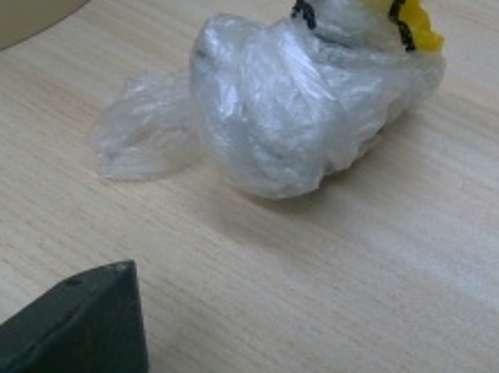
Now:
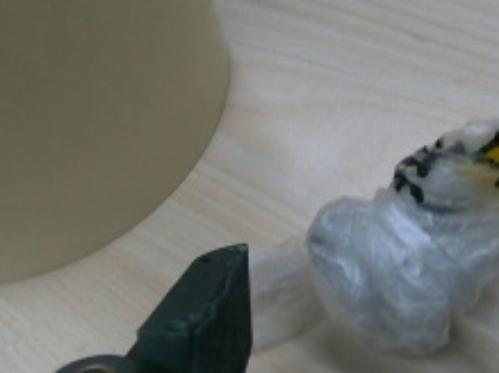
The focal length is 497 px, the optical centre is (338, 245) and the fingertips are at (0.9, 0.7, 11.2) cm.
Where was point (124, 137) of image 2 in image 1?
out of view
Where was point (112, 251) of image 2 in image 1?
[5, 57]
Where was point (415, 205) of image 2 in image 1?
[307, 31]
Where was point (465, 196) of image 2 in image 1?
[357, 25]
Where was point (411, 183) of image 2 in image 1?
[305, 3]
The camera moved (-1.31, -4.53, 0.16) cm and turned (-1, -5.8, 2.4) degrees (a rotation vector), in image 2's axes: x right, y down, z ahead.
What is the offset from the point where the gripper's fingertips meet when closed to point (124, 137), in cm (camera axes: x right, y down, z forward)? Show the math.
Same point in image 1: out of view, so can't triangulate
Depth by eye ≈ 12.5 cm
Right of the camera = (x - centre x) × depth / focal length = (124 - 338) × 12.5 / 497 = -5.4 cm
Down from the camera = (y - centre y) × depth / focal length = (137 - 245) × 12.5 / 497 = -2.7 cm
Offset = (right, down, depth) - fingertips = (-5.4, -2.7, 12.5) - (0.9, 0.7, 11.2) = (-6.3, -3.4, 1.3) cm
Between the fingers? no
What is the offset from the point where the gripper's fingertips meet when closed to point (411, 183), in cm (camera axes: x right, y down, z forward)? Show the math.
Same point in image 1: (305, 3)
Lens distortion: small
Without the rotation = (305, 3) rotated by (1, 5.8, -2.4) degrees = (345, -7)
Disparity in y = -7 - 183 = -190 px
Pixels from centre = -7 - 245 = -252 px
Depth = (focal length × move down - pixels from centre × move ahead) / disparity = (497 × (-4.53) - (-252) × 0.16) / (-190) = (-2251.41 - (-40.32)) / (-190) = -2211.09 / (-190) = 11.6 cm
Right of the camera = (x - centre x) × depth / focal length = (411 - 338) × 11.6 / 497 = 1.7 cm
Down from the camera = (y - centre y) × depth / focal length = (183 - 245) × 11.6 / 497 = -1.4 cm
Offset = (right, down, depth) - fingertips = (1.7, -1.4, 11.6) - (0.9, 0.7, 11.2) = (0.8, -2.1, 0.4) cm
Between the fingers? no
